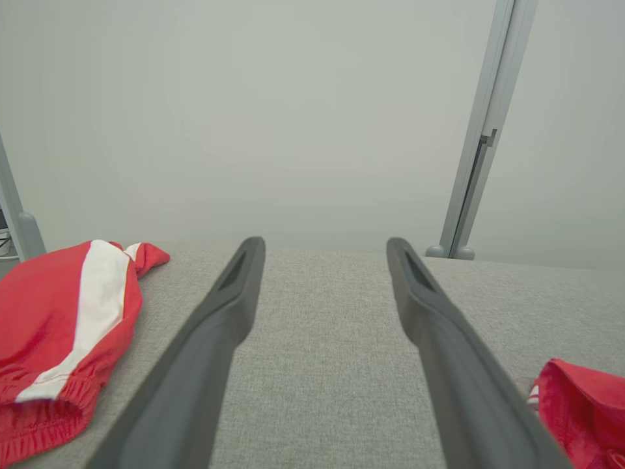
When you look at this picture and think about how far things are from the camera, which would you say is nearer, the spot at pixel (291, 116) or the spot at pixel (109, 372)?
The spot at pixel (109, 372)
Let me know the depth of the spot at pixel (270, 182). Roughly is fine. Say it as you would aloud.
Sixty-eight centimetres
What's the range from the camera to the spot at pixel (366, 309)? Roughly is fine. Say it as you would aloud.
Thirty-one centimetres
what is distance between the spot at pixel (300, 118) and the spot at pixel (366, 309)
Roughly is fine. Say it as you would aloud.
Forty-three centimetres
